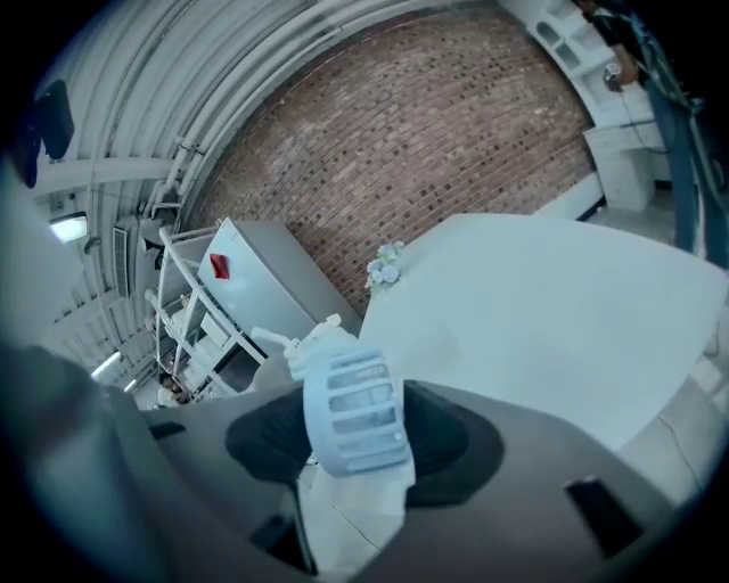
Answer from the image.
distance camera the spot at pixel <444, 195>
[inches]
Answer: 43.3 in
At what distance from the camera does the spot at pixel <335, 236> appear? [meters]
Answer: 1.320 m
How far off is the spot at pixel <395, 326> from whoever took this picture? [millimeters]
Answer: 413 mm
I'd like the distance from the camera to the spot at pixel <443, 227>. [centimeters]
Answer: 89.7 cm
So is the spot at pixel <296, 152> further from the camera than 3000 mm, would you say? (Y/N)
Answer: N
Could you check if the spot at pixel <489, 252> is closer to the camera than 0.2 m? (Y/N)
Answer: N
